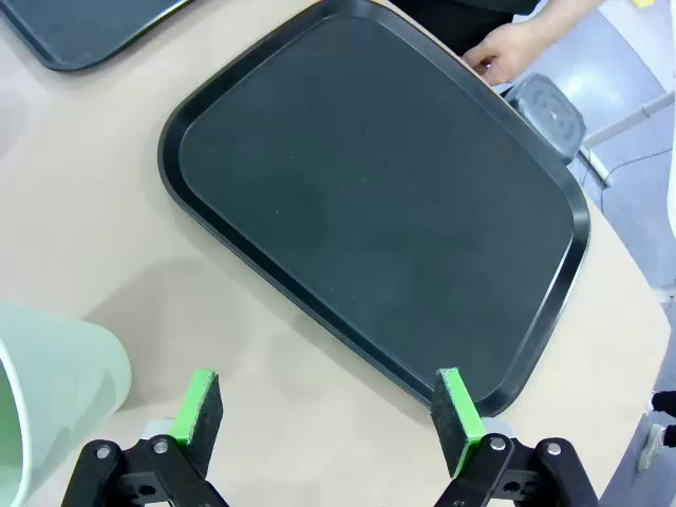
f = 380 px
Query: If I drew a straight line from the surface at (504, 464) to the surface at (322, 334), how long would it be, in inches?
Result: 7.7 in or so.
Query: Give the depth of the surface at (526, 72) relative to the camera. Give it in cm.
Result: 147.4 cm.
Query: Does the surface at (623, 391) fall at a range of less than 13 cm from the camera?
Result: nope
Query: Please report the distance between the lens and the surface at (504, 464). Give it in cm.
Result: I'd estimate 7.9 cm.
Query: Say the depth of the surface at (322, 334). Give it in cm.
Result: 26.8 cm, roughly.
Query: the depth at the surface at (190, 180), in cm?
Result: It's roughly 25.5 cm from the lens.
